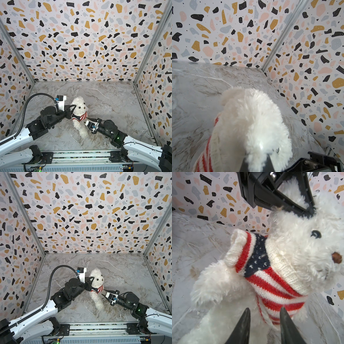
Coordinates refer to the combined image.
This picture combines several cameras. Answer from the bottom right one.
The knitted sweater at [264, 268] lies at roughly 0.109 meters from the camera.
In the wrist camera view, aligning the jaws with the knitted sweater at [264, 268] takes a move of 0.000 meters to the left and 0.027 meters up.
